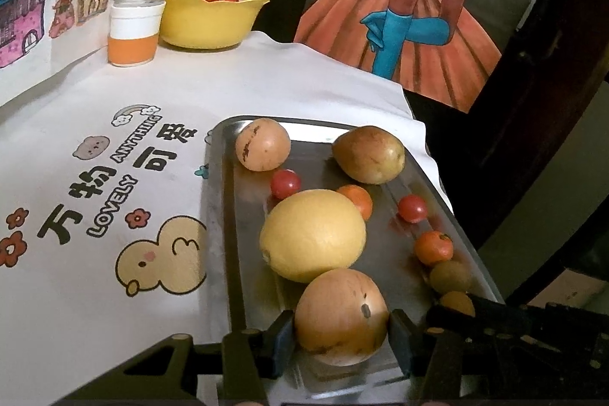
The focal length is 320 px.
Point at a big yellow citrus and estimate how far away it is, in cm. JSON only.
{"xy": [313, 237], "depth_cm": 16.6}
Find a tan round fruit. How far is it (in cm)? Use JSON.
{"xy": [341, 316], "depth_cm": 13.4}
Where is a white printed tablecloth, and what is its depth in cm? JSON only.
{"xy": [103, 183], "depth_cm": 19.6}
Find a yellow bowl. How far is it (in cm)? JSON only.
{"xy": [210, 19], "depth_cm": 36.7}
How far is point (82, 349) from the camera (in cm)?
12.0
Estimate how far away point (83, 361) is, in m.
0.117
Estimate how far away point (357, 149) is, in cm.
26.6
